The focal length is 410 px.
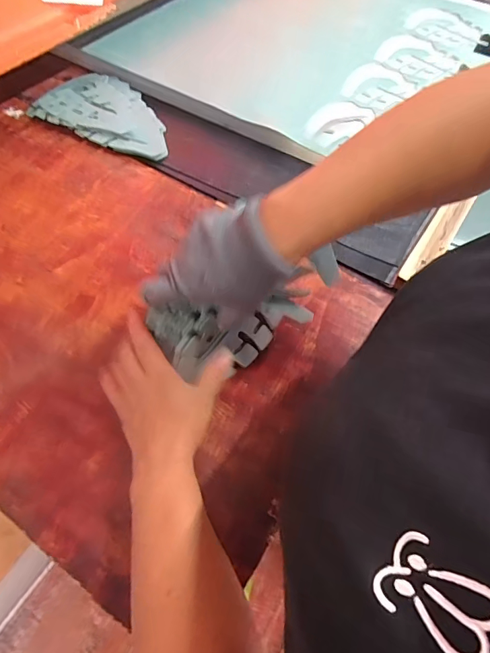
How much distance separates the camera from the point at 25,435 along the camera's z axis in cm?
38.6

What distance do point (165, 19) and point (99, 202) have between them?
1.368 feet

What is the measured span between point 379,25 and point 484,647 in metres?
0.933

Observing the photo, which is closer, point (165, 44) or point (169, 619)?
point (169, 619)

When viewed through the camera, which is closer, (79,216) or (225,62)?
(79,216)

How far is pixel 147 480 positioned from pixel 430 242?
0.414 meters

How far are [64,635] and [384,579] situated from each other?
0.499m

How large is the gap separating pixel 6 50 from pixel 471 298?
67.6 centimetres

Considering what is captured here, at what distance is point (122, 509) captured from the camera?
35.8 cm

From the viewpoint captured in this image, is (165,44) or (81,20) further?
(165,44)

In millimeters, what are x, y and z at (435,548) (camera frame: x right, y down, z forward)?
(69, 81, 147)

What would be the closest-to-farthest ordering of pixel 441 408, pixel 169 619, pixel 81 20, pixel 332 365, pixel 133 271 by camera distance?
pixel 441 408 < pixel 169 619 < pixel 332 365 < pixel 133 271 < pixel 81 20

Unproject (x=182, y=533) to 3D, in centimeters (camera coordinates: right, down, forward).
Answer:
(-4.5, 14.9, 29.3)

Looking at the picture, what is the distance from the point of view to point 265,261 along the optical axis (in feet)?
0.972

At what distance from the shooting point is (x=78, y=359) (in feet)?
1.399

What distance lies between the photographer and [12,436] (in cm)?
38.5

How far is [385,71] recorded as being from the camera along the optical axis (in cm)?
67.5

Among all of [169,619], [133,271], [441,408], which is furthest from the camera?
[133,271]

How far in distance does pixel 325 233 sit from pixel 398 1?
2.655ft

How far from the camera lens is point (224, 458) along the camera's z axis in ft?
1.251

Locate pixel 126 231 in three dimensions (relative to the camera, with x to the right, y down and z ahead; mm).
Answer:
(-153, -122, 521)

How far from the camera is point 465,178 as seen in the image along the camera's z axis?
28.9 cm

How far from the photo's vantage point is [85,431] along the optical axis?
388mm
